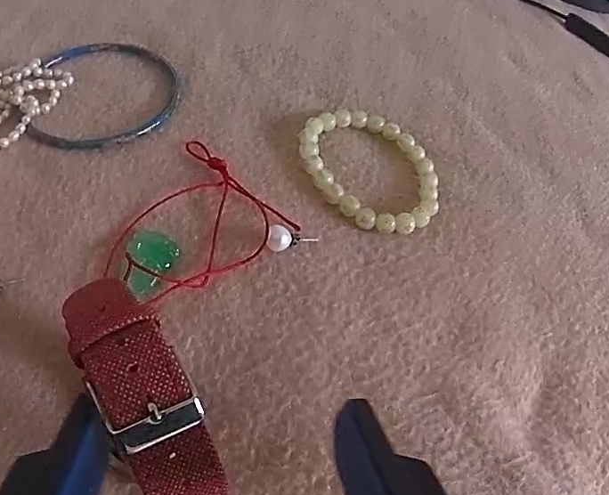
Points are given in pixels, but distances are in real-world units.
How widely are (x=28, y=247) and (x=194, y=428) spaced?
10.1 cm

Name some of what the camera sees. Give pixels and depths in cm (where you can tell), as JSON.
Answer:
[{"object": "thin blue bangle", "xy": [117, 94]}, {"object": "red woven-strap watch", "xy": [152, 401], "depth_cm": 10.5}, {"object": "red cord", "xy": [157, 255]}]

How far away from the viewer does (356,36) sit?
27.5 centimetres

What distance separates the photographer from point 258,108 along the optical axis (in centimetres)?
22.8

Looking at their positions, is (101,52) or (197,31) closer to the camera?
(101,52)

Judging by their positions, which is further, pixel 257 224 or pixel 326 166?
pixel 326 166

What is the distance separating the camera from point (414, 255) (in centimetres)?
20.1

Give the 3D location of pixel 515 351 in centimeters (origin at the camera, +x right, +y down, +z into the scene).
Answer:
(7.9, 3.7, 18.9)

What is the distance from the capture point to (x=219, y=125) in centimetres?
21.7

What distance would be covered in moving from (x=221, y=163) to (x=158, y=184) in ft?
0.080

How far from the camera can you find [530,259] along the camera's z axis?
213 mm

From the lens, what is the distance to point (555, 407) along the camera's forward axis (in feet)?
0.588

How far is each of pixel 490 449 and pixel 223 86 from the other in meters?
0.179

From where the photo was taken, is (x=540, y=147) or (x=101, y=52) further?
(x=540, y=147)

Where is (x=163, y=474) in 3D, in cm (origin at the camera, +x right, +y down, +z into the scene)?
(-2.8, 4.8, 10.5)

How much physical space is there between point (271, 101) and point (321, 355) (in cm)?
11.6

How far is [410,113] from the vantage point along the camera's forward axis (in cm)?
24.6

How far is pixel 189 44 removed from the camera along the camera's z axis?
0.245 metres
